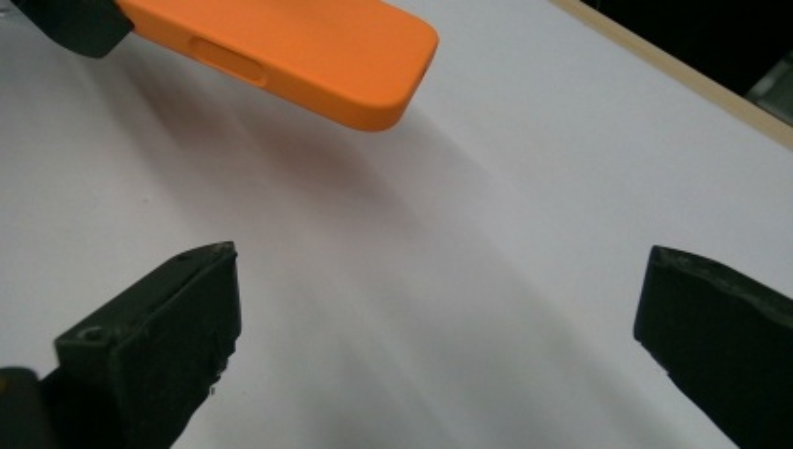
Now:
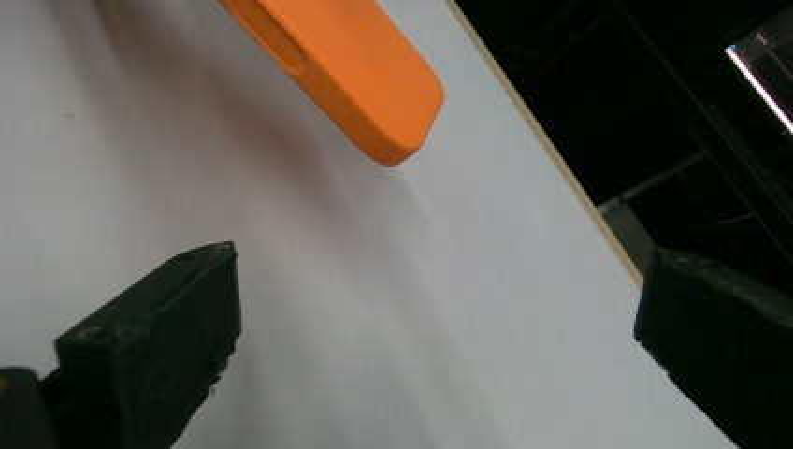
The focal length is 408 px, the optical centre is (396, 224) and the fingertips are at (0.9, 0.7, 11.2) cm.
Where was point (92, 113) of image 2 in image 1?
[161, 189]
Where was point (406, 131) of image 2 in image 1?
[385, 91]
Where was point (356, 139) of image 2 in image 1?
[341, 119]
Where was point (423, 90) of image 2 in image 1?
[405, 44]
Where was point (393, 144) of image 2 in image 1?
[373, 108]
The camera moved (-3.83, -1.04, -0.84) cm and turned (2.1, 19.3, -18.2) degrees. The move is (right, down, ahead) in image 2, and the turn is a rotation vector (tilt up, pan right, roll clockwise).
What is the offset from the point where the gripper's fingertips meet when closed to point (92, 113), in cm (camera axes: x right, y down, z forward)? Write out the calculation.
Match in image 1: (161, 189)
Lens distortion: small
Without the rotation = (161, 189) rotated by (-2.1, -19.3, 18.2) degrees = (-40, 76)
Parallax in x = -40 − 92 = -132 px
Pixels from centre = -40 − 396 = -436 px
Depth = (focal length × move right − pixels from centre × move ahead) / parallax = (408 × (-3.83) − (-436) × (-0.84)) / (-132) = (-1562.64 − 366.24) / (-132) = -1928.88 / (-132) = 14.6 cm
Right of the camera = (x − centre x) × depth / focal length = (92 − 396) × 14.6 / 408 = -10.9 cm
Down from the camera = (y − centre y) × depth / focal length = (113 − 224) × 14.6 / 408 = -4.0 cm
From the fingertips = (right, down, depth) − fingertips = (-10.9, -4.0, 14.6) − (0.9, 0.7, 11.2) = (-11.8, -4.7, 3.4) cm
Would the fingertips close on that exact spot? no
